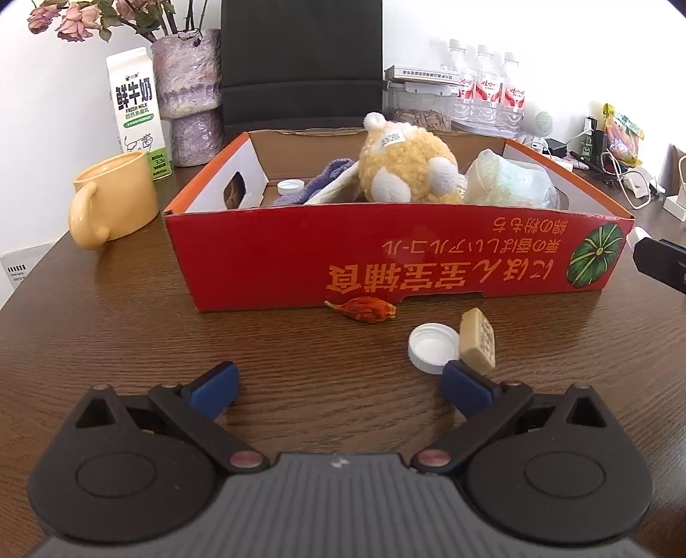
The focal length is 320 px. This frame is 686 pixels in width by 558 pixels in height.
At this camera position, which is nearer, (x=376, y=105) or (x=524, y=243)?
(x=524, y=243)

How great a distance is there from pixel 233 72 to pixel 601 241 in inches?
20.26

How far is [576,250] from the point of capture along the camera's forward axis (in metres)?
0.18

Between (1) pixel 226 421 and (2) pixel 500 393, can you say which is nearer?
(2) pixel 500 393

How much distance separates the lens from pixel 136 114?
0.36m

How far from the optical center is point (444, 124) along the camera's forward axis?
46.4 centimetres

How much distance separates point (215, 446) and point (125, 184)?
1.022 ft

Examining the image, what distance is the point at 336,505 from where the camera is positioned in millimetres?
47

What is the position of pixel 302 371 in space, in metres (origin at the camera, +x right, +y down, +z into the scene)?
(-0.020, 0.043, 0.160)

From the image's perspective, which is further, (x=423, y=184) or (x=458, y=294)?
(x=458, y=294)

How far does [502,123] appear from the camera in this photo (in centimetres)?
52.3

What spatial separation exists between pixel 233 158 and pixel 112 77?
0.31 metres

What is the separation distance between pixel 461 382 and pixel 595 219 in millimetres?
153

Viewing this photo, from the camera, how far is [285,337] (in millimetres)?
179

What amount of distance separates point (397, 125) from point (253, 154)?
0.727 feet

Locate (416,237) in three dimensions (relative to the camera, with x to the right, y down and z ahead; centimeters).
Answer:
(4.0, -2.6, 16.4)

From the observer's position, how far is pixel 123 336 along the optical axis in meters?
0.18

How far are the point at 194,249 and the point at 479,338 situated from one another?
0.16 meters

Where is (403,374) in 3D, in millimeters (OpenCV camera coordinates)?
(32, 44, 158)

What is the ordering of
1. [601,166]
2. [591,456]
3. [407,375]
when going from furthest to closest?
[601,166]
[407,375]
[591,456]

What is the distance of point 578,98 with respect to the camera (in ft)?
1.68

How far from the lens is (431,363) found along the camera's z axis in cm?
15.2

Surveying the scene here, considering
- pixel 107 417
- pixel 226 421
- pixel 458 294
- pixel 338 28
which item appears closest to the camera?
pixel 107 417
